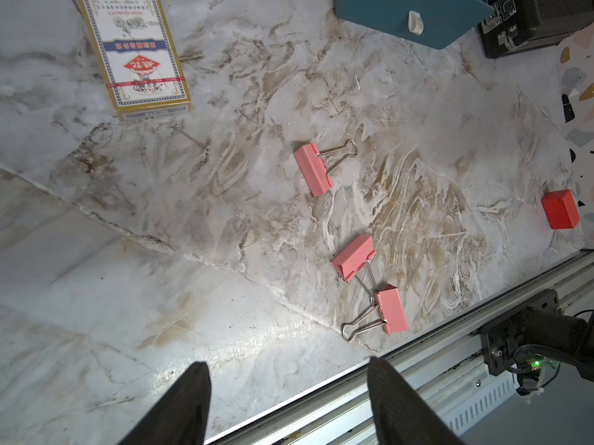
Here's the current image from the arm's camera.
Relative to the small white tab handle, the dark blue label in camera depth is closer.
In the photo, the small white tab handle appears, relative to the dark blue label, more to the right.
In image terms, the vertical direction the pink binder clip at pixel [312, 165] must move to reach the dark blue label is up.
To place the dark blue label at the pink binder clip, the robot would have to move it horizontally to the right in the image.
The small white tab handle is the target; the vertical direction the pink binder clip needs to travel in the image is up.
